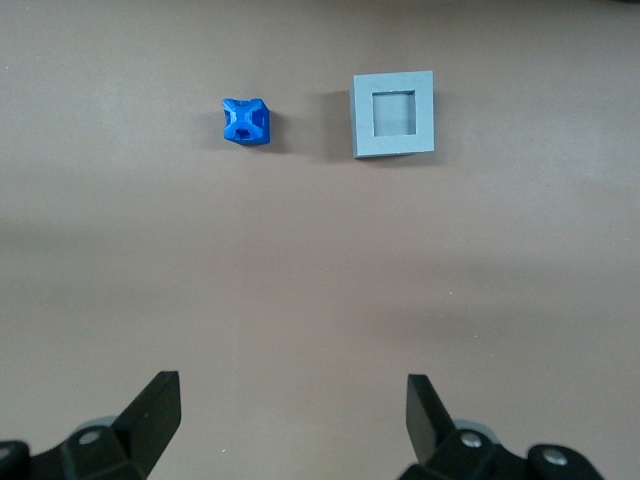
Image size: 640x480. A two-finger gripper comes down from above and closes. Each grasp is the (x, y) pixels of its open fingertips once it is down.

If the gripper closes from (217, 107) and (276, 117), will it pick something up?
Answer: Yes

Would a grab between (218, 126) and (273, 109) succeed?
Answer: Yes

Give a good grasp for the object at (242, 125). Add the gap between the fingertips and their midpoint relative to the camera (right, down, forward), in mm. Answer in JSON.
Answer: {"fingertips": [[219, 121], [274, 121]], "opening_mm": 67, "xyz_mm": [-95, -146, 471]}

